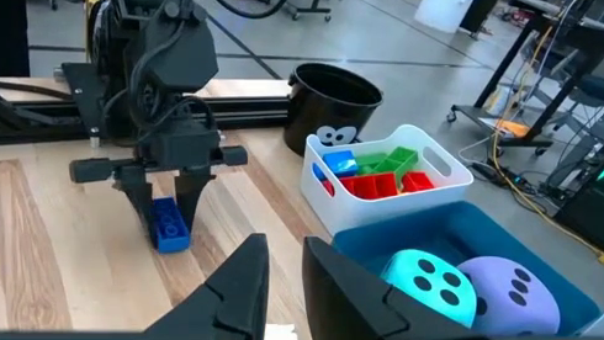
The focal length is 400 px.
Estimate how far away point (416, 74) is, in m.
4.211
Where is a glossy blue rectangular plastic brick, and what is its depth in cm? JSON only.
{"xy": [171, 234], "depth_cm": 42.0}
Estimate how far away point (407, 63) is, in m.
4.425
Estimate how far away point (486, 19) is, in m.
5.642
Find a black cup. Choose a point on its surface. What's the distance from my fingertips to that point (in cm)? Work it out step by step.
Where the fingertips would meet: at (287, 250), depth ≈ 10.9 cm
Black cup: at (334, 100), depth ≈ 57.8 cm
Ahead = object depth - fingertip depth = 57.8 - 10.9 = 46.9 cm
Right of the fingertips ≈ 11.4 cm
Down from the fingertips ≈ -13.7 cm
Distance = sqrt(ahead^2 + right^2 + down^2) = sqrt(46.9^2 + 11.4^2 + (-13.7)^2) = 50.2 cm
